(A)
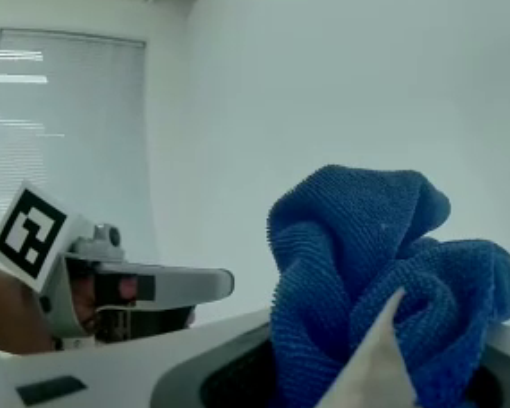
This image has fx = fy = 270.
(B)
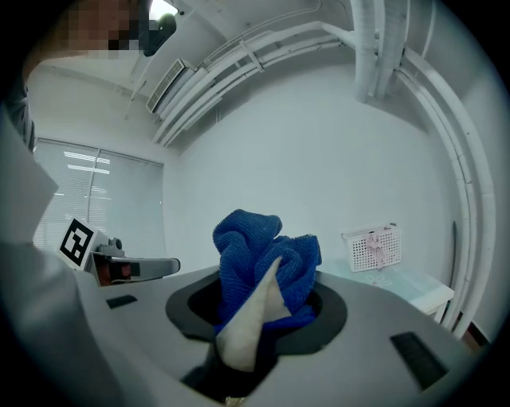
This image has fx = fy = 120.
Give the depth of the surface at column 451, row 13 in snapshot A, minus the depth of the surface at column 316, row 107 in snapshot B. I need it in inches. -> -18.4 inches
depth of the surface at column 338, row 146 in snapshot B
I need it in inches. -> About 30.6 inches
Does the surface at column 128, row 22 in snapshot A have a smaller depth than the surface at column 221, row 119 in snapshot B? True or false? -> False
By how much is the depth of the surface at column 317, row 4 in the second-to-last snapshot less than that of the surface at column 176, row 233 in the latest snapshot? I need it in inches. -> 36.8 inches
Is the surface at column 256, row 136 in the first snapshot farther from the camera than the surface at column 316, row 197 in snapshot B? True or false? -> True
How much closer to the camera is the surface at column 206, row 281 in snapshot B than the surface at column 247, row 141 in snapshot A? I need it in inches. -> 44.3 inches
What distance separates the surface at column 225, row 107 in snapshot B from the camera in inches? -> About 58.2 inches
